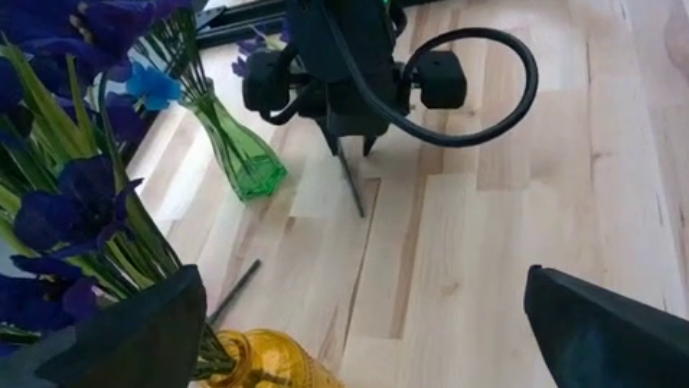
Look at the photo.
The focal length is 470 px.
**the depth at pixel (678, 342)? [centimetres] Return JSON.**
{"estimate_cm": 7.0}

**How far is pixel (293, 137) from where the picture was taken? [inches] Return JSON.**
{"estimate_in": 20.6}

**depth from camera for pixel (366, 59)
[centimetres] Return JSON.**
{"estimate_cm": 29.0}

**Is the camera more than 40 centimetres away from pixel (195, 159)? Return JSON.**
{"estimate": true}

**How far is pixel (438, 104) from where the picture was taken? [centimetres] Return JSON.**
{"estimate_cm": 39.5}

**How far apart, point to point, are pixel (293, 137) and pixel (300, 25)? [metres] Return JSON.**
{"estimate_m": 0.249}

